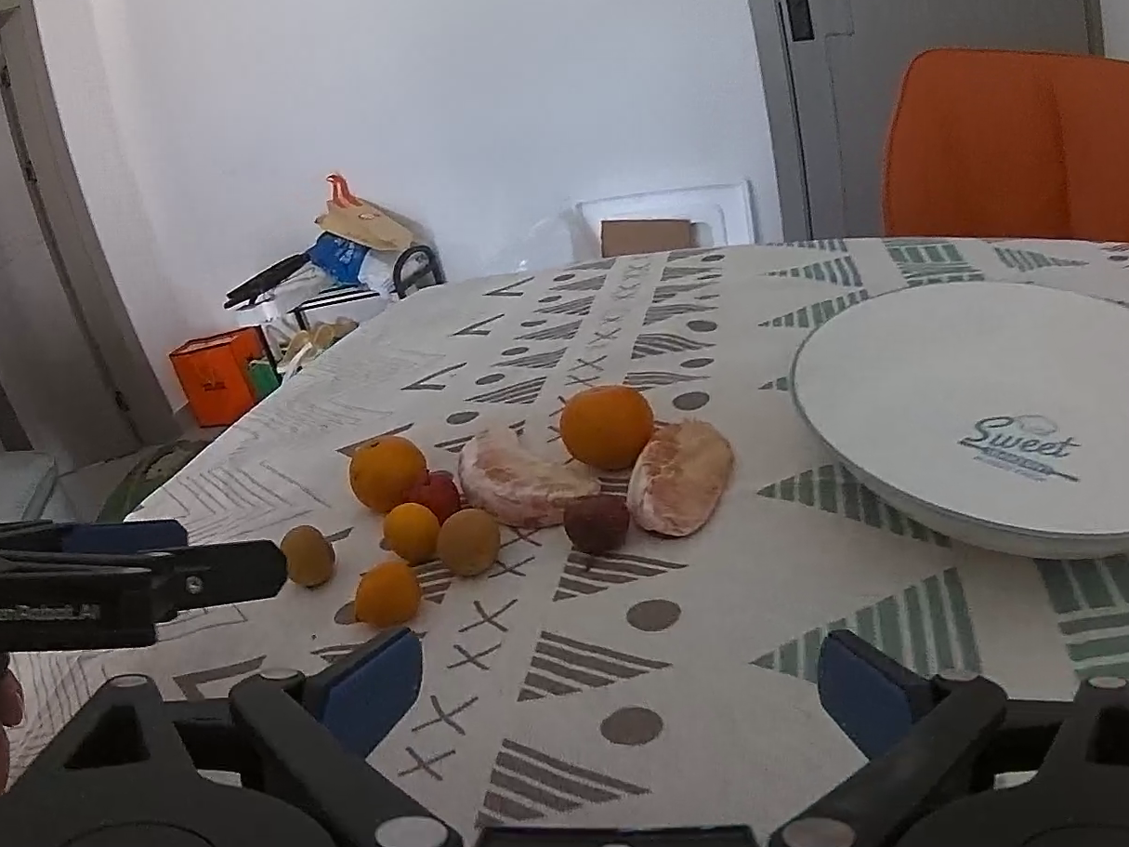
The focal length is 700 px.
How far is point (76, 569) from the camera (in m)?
0.140
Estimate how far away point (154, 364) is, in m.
2.251
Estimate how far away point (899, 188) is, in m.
0.632
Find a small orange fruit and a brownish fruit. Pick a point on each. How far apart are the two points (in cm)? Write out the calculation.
Small orange fruit: at (610, 420), depth: about 29.9 cm
Brownish fruit: at (595, 521), depth: about 26.1 cm
Gap across the image: about 4.1 cm
Depth gap = 29.9 - 26.1 = 3.8 cm
Total distance = sqrt(gap across the image^2 + depth gap^2) = sqrt(4.1^2 + 3.8^2) = 5.6 cm
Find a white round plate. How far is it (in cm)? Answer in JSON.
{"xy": [1028, 420], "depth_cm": 27.1}
